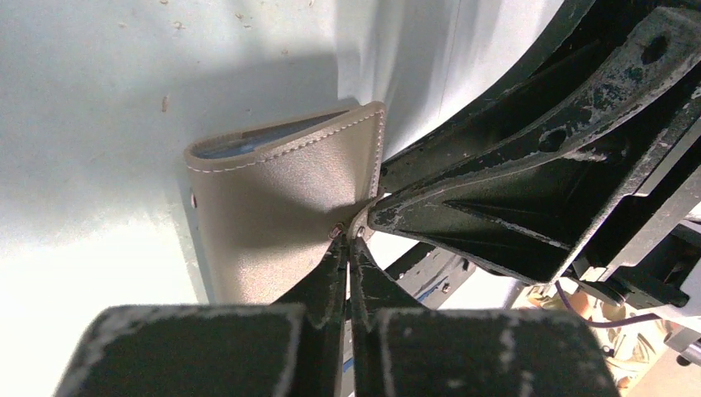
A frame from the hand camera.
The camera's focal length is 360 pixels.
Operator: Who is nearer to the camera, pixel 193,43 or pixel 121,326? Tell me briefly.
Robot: Pixel 121,326, it seems.
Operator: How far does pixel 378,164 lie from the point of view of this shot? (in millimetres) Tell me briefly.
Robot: Maybe 148 millimetres.
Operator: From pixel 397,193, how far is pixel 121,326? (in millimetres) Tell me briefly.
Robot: Somewhere around 125 millimetres.
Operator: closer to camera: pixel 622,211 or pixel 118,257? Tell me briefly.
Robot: Pixel 118,257.
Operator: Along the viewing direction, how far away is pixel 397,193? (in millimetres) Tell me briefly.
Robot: Somewhere near 151 millimetres.
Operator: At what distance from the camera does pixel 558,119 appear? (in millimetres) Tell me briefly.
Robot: 113 millimetres.
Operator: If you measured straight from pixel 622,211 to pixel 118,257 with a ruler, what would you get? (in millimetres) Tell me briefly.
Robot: Approximately 173 millimetres.
